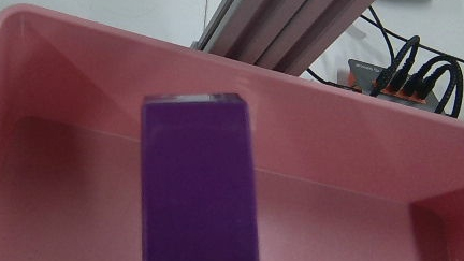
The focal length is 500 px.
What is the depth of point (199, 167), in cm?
13.6
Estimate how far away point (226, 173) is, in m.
0.136
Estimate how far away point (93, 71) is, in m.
0.265
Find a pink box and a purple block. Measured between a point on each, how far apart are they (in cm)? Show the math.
Pink box: at (381, 196), depth ≈ 34.4 cm
Purple block: at (198, 169), depth ≈ 13.6 cm
Difference across the image ≈ 15.4 cm
Depth difference = 34.4 - 13.6 = 20.8 cm
Straight-line distance = √(difference across the image² + depth difference²) = √(15.4² + 20.8²) = 25.9 cm
